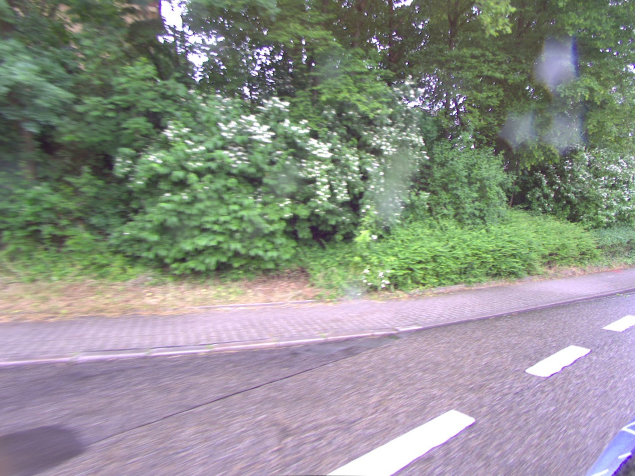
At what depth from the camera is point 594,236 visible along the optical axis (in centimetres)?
1321

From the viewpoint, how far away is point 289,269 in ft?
27.1

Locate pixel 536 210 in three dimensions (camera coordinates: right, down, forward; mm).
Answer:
(7807, -953, 14029)

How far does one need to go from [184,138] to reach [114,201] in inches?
90.2

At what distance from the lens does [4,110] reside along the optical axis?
615 cm

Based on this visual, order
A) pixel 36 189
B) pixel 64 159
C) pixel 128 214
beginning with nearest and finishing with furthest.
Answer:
pixel 36 189, pixel 128 214, pixel 64 159

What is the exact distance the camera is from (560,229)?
12.3 metres

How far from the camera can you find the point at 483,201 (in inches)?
423

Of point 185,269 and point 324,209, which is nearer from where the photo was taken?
point 185,269

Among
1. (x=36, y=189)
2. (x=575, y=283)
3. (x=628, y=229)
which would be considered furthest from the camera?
(x=628, y=229)

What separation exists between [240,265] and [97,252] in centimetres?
271

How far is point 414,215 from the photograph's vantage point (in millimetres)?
10675

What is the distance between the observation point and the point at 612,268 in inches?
516

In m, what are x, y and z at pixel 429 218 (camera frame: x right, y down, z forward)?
(2.94, -0.50, 10.34)

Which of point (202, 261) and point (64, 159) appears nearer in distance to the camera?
point (202, 261)

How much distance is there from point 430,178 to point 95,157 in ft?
27.7

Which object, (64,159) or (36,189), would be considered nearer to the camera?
(36,189)

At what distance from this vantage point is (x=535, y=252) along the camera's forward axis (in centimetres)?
1051

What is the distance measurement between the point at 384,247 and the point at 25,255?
6.95m

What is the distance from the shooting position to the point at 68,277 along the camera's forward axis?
7.18 metres

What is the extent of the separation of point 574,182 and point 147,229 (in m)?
14.4

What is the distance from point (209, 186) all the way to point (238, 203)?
60 centimetres

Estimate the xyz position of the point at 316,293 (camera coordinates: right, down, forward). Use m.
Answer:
(-0.02, 1.03, 7.61)
